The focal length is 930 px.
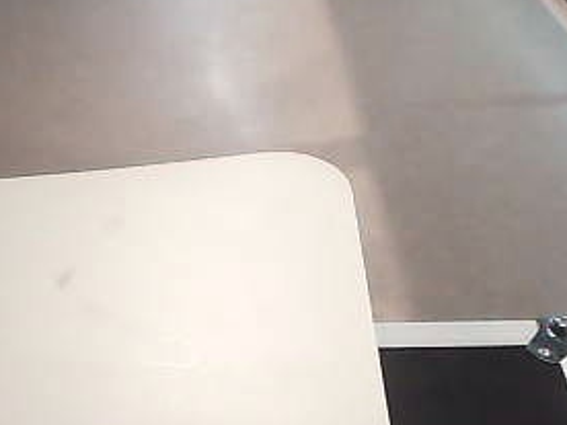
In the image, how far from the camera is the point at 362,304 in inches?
18.70

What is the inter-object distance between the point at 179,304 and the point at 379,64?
79.48 inches

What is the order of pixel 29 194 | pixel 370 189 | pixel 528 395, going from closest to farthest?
pixel 29 194
pixel 528 395
pixel 370 189

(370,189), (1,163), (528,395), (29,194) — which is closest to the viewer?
(29,194)

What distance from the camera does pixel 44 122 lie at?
7.243 ft

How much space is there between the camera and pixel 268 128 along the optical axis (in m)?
2.141

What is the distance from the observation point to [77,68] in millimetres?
2474

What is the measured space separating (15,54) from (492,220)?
1.455m

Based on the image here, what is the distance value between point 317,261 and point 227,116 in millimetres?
1729

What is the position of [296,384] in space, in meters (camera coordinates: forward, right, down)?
(0.430, 0.006, 0.078)

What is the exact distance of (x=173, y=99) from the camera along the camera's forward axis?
229.6 cm

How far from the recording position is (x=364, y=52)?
2.510m

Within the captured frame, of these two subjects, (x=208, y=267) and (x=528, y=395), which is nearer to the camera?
(x=208, y=267)

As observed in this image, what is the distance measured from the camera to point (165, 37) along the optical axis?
2639mm

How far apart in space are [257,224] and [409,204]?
4.388ft

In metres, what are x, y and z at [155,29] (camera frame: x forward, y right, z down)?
(2.688, -0.375, -0.533)

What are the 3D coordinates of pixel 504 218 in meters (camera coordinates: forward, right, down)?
(1.797, 0.422, 0.011)

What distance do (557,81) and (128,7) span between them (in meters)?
1.313

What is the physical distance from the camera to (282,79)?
2370mm

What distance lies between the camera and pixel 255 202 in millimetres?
557

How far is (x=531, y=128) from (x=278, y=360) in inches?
69.66

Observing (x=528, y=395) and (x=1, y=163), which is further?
(x=1, y=163)

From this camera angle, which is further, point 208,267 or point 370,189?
point 370,189
